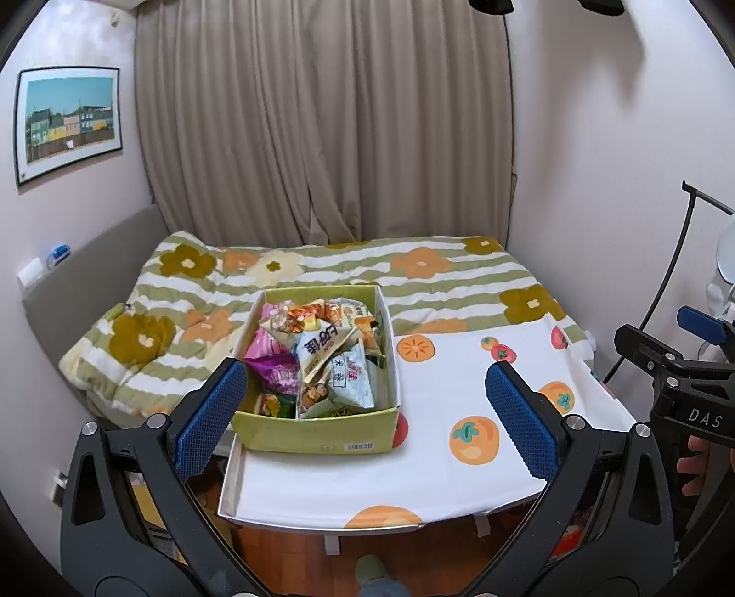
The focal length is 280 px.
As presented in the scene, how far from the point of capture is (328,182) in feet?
4.80

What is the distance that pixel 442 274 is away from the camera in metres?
1.25

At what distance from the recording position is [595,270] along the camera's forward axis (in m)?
0.89

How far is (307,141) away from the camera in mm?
1331

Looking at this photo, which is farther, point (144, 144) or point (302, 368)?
point (144, 144)

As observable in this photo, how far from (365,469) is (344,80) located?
5.206ft

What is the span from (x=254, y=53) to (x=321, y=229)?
111.1 cm

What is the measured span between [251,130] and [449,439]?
160.4 cm

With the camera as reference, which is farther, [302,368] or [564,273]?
[564,273]

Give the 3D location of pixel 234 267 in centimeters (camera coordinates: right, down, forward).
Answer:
(-68.7, -4.9, 135.7)

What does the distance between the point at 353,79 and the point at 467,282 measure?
1191mm

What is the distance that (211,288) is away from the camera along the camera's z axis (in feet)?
3.92

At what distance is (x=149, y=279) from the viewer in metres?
1.05

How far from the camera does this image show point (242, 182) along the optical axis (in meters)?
1.47

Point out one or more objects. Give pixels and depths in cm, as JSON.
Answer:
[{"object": "white fruit-print cloth", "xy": [437, 459], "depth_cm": 39.3}, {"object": "yellow-green box", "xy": [317, 434], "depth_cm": 35.9}, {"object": "green striped flower quilt", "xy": [321, 271], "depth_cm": 133.5}]

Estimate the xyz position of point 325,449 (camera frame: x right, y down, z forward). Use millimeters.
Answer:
(-64, 271, 384)

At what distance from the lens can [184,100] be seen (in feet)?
3.69

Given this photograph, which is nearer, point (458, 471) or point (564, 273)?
point (458, 471)
